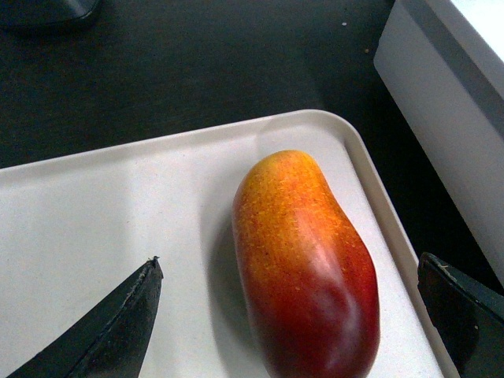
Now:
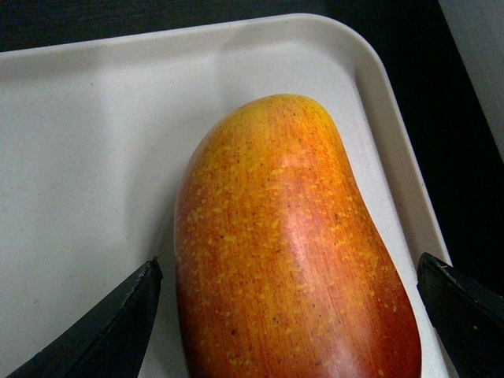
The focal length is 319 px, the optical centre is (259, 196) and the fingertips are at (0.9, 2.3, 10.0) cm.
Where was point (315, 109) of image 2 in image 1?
[303, 155]
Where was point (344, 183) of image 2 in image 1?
[320, 187]
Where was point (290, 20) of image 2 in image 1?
[300, 113]
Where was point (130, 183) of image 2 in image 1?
[203, 209]
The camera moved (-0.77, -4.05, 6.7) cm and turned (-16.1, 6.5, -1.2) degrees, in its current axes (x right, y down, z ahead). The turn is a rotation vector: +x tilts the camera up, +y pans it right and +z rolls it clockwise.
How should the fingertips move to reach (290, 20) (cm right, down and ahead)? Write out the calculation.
Same point in image 1: (300, 113)
Lens distortion: small
Without the rotation = (300, 113) rotated by (16.1, -6.5, 1.2) degrees = (269, 9)
Disparity in x = 269 − 290 = -21 px
Pixels from centre = 269 − 259 = 10 px
Depth = (focal length × move right − pixels from centre × move ahead) / disparity = (319 × (-0.77) − 10 × 6.7) / (-21) = (-245.63 − 67) / (-21) = -312.63 / (-21) = 14.9 cm
Right of the camera = (x − centre x) × depth / focal length = (290 − 259) × 14.9 / 319 = 1.4 cm
Down from the camera = (y − centre y) × depth / focal length = (20 − 196) × 14.9 / 319 = -8.2 cm
From the fingertips = (right, down, depth) − fingertips = (1.4, -8.2, 14.9) − (0.9, 2.3, 10.0) = (0.5, -10.5, 4.9) cm
Would closing now pinch that exact spot? no
